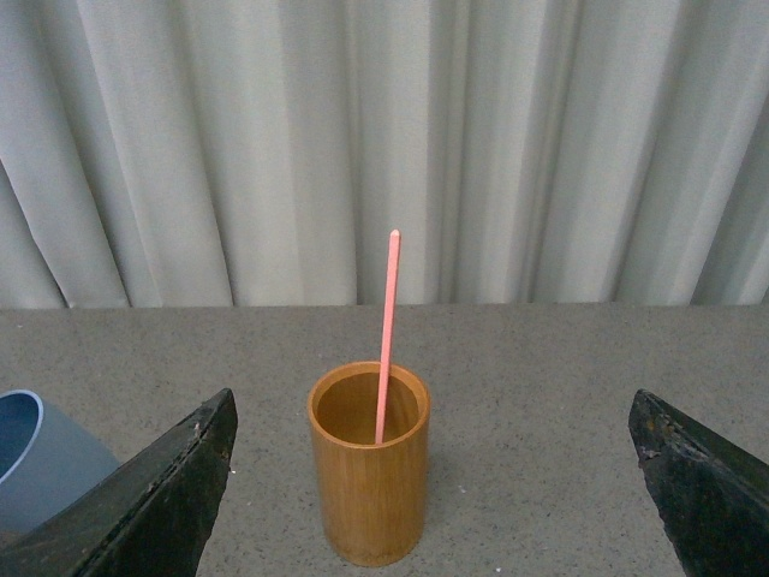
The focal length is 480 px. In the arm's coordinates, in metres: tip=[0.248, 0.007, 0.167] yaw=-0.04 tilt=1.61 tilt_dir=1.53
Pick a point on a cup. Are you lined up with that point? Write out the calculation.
Cup: pixel (373, 486)
Where the gripper would land, going straight down: below the picture
Error right in the picture ≈ -0.021 m
Error up in the picture ≈ 0.129 m
Picture right, in the arm's axes = (cos(yaw), sin(yaw)) = (cos(-0.04), sin(-0.04)) = (0.999, -0.040)
Picture up, in the arm's axes = (-sin(yaw), cos(yaw)) = (0.040, 0.999)
Move = error right × picture right + error up × picture up = -0.021 × (0.999, -0.040) + 0.129 × (0.040, 0.999) = (-0.016, 0.130) m
Goal = tip + move = (0.248, 0.007) + (-0.016, 0.130) = (0.232, 0.137) m
Length of the move = √((-0.016)² + 0.130²) = 0.131 m
Lined up (within 0.02 m)? 0.131 ≥ 0.02, so no
